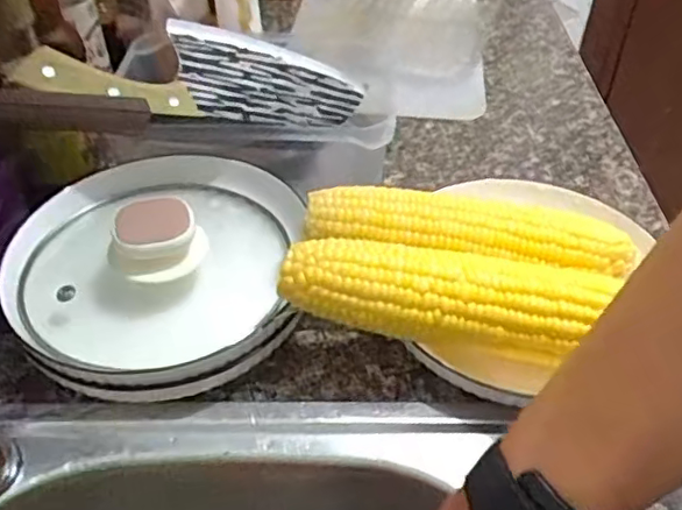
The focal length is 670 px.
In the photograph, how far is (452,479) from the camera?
35.0 cm

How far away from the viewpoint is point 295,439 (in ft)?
1.19

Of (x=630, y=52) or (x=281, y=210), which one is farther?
(x=630, y=52)

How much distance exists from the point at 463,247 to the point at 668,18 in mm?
1344

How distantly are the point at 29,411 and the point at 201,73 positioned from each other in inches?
10.33

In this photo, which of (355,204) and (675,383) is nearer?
(675,383)

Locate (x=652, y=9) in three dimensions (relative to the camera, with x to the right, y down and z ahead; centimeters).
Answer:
(65.6, -51.6, 141.7)

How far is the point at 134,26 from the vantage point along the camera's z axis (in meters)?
0.67

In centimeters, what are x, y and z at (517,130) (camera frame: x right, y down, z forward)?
(15.5, -10.9, 59.2)

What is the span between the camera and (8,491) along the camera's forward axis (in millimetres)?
346

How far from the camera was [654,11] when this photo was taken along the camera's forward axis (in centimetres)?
142.6

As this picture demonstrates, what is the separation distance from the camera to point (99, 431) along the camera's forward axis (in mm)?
365

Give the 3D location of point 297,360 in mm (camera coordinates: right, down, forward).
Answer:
(-26, 64, 405)

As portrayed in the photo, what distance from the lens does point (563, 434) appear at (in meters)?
0.24

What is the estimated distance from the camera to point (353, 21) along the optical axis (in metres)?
0.71

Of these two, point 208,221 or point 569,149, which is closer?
point 208,221

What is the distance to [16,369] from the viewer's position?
39.6 centimetres

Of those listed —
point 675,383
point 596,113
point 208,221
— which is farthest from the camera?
point 596,113

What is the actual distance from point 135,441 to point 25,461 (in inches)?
2.29

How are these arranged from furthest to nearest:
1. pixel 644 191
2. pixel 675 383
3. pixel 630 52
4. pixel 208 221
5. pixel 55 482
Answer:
pixel 630 52, pixel 644 191, pixel 208 221, pixel 55 482, pixel 675 383

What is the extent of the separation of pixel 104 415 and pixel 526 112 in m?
0.45

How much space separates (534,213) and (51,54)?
1.051ft

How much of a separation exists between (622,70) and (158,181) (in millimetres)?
1317
